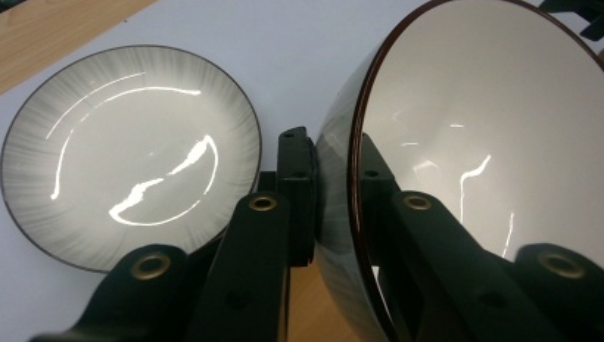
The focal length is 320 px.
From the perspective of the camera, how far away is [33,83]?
0.272 metres

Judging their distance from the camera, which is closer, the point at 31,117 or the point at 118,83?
the point at 31,117

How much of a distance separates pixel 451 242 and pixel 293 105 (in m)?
0.253

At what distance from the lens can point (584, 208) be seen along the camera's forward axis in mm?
135

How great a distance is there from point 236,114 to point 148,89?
0.081 metres

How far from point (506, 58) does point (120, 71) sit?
27.1 centimetres

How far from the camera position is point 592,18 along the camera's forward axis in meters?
0.290

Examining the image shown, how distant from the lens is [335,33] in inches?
13.24

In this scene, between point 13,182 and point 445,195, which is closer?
point 445,195

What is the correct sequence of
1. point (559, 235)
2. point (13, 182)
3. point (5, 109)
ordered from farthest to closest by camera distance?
point (5, 109)
point (13, 182)
point (559, 235)

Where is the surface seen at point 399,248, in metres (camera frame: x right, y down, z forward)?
(0.020, 0.016, 0.065)

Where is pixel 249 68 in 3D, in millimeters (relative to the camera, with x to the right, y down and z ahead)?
(-50, -98, 306)

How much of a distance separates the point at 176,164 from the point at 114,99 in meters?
0.076

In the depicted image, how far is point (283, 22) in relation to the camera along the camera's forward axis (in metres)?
0.331

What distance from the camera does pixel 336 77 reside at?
31.7 centimetres

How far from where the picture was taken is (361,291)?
7.4cm

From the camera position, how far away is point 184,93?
0.276 meters

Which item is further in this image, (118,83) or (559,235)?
(118,83)

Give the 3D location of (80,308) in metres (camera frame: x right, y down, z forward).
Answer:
(-0.156, 0.097, 0.222)

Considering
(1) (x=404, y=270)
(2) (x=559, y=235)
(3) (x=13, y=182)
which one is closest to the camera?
(1) (x=404, y=270)

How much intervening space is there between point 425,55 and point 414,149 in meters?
0.044

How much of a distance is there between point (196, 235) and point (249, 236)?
0.607 feet

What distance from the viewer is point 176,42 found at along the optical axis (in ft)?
0.998
